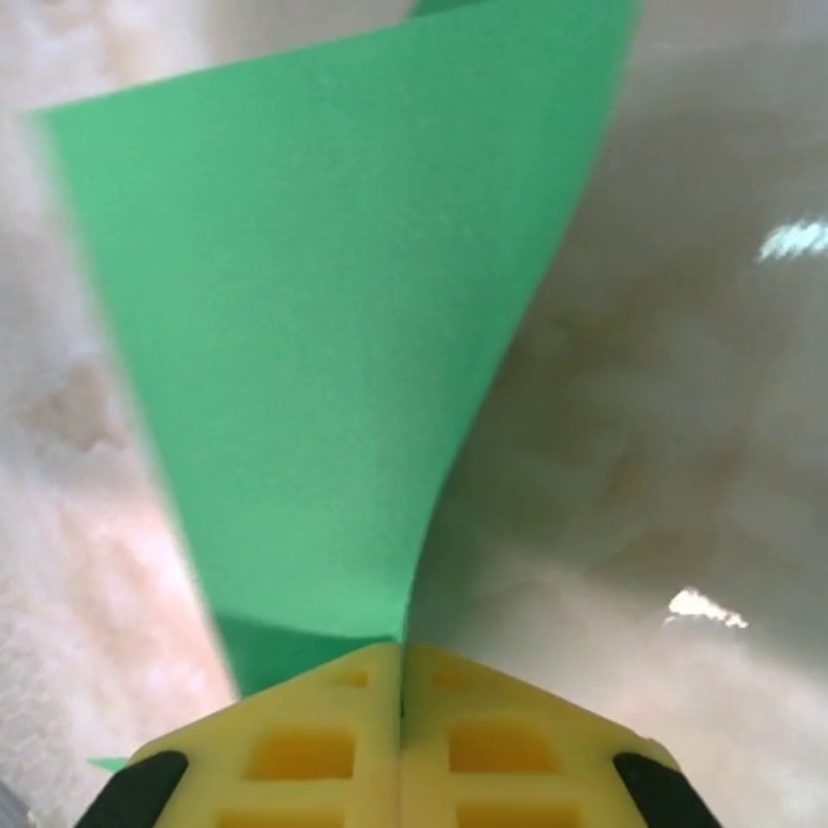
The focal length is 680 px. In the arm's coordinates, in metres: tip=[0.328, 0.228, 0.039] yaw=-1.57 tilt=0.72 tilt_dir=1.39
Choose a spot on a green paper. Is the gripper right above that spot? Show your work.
Green paper: pixel (321, 228)
Going straight down, the gripper lands at: (512, 591)
Gap right in the picture ≈ -0.038 m
Gap up in the picture ≈ 0.058 m
Picture right, in the arm's axes = (cos(yaw), sin(yaw)) = (cos(-1.57), sin(-1.57)) = (0.001, -1.000)
Picture up, in the arm's axes = (-sin(yaw), cos(yaw)) = (1.000, 0.001)
Move = gap right * picture right + gap up * picture up = -0.038 * (0.001, -1.000) + 0.058 * (1.000, 0.001) = (0.058, 0.038) m
New position = tip + move = (0.328, 0.228) + (0.058, 0.038) = (0.386, 0.266) m
Distance to move = sqrt(0.058^2 + 0.038^2) = 0.069 m
Lined up (within 0.02 m)? 0.069 >= 0.02, so no
